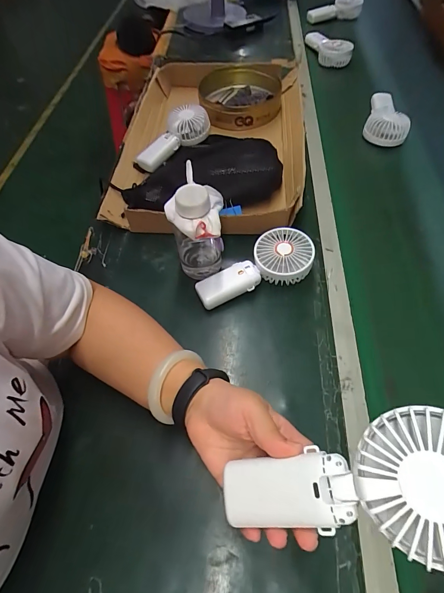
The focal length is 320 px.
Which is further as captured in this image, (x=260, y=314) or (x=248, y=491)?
(x=260, y=314)

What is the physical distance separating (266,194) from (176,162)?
182 mm

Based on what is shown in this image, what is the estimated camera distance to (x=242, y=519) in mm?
238

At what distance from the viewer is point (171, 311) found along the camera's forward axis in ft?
1.581

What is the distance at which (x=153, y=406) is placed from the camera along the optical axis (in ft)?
1.066

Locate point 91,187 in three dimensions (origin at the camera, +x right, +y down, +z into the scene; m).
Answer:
(-0.724, -0.605, 1.759)

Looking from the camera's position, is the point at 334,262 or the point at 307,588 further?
the point at 334,262

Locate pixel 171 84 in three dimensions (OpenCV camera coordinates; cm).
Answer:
(-12.3, -51.3, 77.0)

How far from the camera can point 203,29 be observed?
88.7 cm

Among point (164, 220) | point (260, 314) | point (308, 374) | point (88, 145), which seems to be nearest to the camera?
point (308, 374)

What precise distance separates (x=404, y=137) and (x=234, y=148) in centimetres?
38.8

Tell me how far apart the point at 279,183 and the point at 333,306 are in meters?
0.238

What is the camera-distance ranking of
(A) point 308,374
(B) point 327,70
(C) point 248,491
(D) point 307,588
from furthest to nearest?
(B) point 327,70
(A) point 308,374
(D) point 307,588
(C) point 248,491

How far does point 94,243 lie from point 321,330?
39.6 cm

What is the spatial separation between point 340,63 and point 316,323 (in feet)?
2.620

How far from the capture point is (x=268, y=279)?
0.497 meters

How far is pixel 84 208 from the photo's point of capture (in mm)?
1823

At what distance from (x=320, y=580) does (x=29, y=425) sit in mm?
307

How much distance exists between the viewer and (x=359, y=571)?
31.2cm

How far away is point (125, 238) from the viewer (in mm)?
550

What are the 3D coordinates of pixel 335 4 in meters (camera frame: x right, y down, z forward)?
(0.342, -0.884, 0.961)

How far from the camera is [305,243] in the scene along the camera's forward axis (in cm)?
47.2

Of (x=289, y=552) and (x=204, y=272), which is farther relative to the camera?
(x=204, y=272)
